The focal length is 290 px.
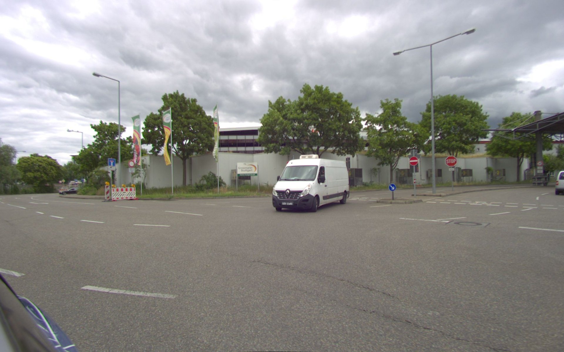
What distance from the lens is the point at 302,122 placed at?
29066mm

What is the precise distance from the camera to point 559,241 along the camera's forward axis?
601 cm

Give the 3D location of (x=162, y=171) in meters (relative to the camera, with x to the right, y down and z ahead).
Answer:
(-13.60, -0.37, 34.72)

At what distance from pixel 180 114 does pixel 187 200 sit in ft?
42.4

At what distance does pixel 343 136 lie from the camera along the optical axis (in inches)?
1237

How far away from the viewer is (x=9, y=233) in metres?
8.74

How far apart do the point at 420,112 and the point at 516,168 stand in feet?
70.5

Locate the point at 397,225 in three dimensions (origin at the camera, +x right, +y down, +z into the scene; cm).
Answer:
(343, 141, 841)

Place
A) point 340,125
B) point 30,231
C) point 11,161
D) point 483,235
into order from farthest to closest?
point 11,161, point 340,125, point 30,231, point 483,235

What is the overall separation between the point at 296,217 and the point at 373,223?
9.20 ft

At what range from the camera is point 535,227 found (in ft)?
25.0

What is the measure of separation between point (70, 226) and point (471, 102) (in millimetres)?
48057

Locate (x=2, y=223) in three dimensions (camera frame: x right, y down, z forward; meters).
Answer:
(-10.29, 1.76, 10.96)

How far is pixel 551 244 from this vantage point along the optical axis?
19.2ft

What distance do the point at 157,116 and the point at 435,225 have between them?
99.5ft

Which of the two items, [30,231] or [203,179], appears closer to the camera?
[30,231]

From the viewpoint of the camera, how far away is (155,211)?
1351 cm

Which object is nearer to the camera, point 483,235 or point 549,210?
point 483,235

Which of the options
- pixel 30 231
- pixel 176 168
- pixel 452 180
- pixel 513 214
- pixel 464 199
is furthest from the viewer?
pixel 452 180

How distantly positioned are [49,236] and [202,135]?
23.2 m

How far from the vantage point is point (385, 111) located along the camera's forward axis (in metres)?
35.5

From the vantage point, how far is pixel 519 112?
47.1 metres

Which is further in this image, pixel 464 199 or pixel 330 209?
pixel 464 199
